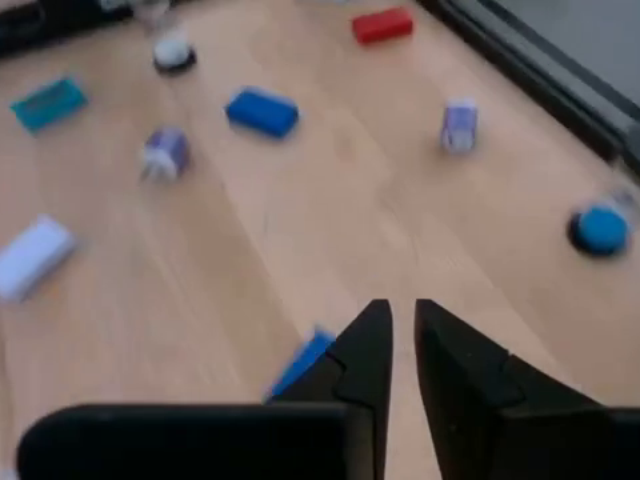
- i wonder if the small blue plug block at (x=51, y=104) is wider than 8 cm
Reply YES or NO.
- NO
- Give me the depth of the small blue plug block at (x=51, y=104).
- It's roughly 42.2 cm from the lens.
